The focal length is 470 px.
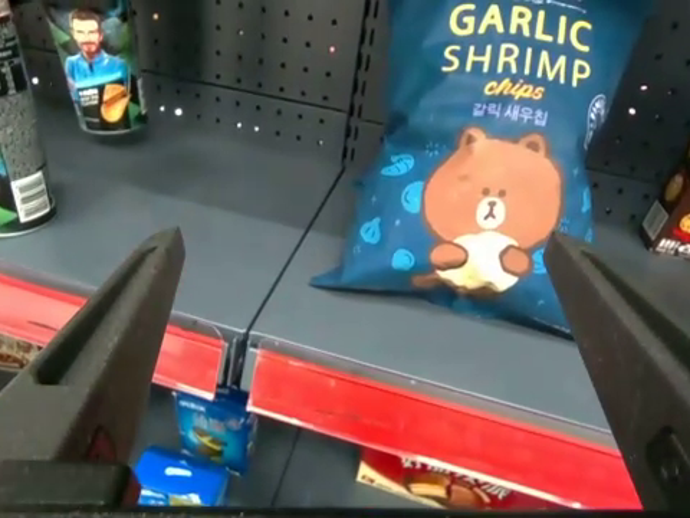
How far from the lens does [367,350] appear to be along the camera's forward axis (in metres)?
0.298

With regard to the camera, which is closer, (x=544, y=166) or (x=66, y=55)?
(x=544, y=166)

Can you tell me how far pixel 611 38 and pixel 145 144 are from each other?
0.418 metres

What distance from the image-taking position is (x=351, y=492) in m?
0.632

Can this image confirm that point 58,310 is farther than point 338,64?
No

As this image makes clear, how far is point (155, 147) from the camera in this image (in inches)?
19.12

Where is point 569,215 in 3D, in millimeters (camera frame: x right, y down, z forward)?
(137, -27, 291)

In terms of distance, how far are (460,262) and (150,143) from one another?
360mm

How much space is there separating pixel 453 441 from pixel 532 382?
0.206ft

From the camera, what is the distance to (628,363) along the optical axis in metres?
0.092

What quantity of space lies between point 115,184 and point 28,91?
4.59 inches

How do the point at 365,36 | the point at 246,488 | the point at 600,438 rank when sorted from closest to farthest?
the point at 600,438 < the point at 365,36 < the point at 246,488

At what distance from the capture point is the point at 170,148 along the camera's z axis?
48.7 cm

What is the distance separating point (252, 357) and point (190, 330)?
45 millimetres

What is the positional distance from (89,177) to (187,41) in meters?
0.177

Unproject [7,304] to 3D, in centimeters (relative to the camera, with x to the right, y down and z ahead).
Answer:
(-23.0, 3.1, 31.6)

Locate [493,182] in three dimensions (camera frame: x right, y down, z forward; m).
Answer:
(0.088, -0.045, 0.281)

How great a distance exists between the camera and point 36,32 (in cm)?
52.1

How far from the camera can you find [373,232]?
12.22 inches

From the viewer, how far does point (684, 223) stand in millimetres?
435

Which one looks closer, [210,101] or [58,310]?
[58,310]

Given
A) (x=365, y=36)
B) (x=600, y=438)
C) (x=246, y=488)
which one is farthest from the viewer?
(x=246, y=488)

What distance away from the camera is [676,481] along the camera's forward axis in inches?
3.11
